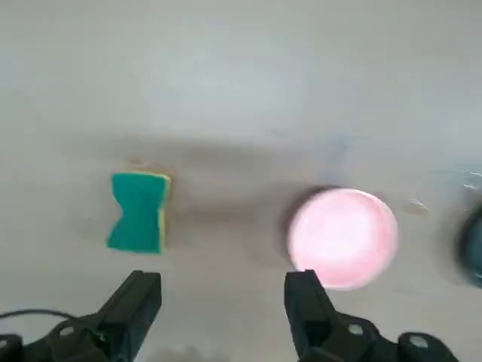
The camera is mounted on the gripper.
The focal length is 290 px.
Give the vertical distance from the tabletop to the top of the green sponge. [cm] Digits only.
3
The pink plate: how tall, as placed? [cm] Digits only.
5
